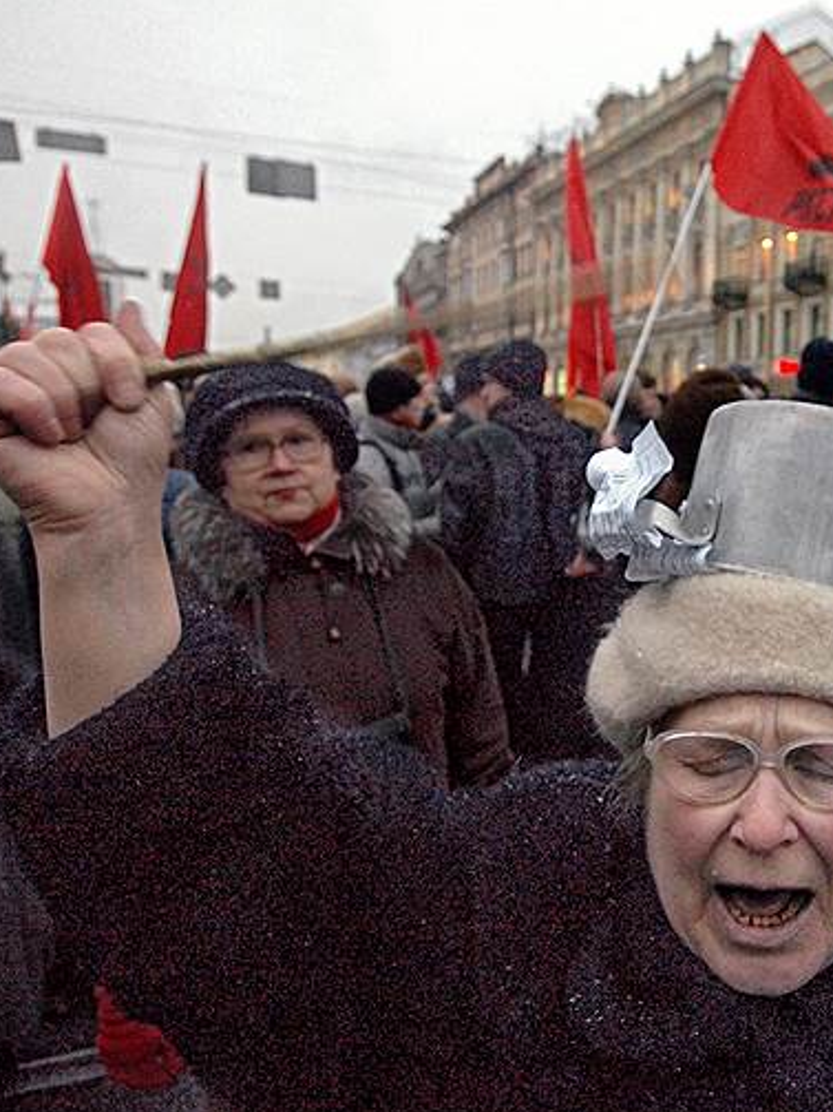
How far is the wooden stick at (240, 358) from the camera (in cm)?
89.4
